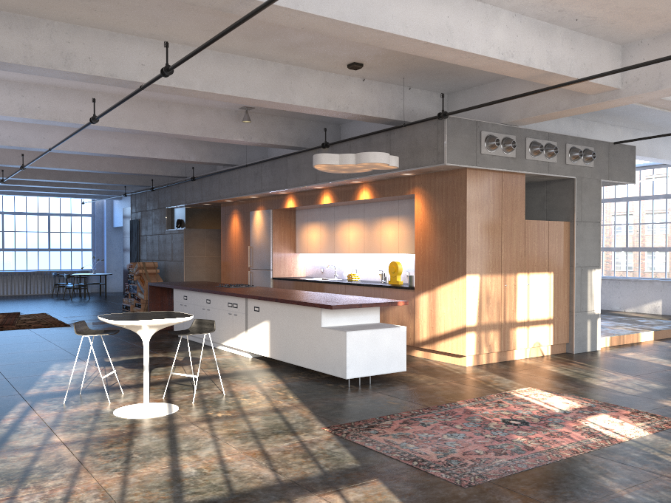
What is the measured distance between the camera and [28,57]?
675 centimetres

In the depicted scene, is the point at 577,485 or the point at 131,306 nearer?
the point at 577,485

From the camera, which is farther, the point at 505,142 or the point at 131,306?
the point at 131,306

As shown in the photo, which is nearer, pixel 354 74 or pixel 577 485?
pixel 577 485

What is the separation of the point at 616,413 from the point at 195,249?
12011 mm

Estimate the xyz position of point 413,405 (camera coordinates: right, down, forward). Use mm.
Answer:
(805, 1583, 6690)

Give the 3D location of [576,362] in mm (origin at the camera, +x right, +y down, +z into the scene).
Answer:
(3431, 1581, 9217)

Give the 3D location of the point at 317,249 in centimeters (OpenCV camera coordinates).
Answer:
(-36, -4, 1304)

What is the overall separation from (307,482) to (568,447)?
220 cm

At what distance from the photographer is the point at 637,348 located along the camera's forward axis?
1044cm

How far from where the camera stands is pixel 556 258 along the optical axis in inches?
389

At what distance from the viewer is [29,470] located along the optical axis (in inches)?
187

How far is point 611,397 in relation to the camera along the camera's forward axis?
7.01 meters

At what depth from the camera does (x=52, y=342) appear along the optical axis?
37.6 feet

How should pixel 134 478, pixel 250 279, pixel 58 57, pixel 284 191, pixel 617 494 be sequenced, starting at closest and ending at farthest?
pixel 617 494
pixel 134 478
pixel 58 57
pixel 284 191
pixel 250 279

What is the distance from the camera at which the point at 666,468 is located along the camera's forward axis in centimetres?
468

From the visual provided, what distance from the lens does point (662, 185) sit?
16058 mm

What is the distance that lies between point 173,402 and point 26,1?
4187 mm

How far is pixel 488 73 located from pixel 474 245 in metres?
2.32

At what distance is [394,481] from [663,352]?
731 centimetres

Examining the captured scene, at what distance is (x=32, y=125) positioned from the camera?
477 inches

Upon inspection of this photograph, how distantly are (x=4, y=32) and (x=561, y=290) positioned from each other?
8.04m

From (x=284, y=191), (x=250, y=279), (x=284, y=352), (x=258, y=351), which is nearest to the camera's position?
(x=284, y=352)
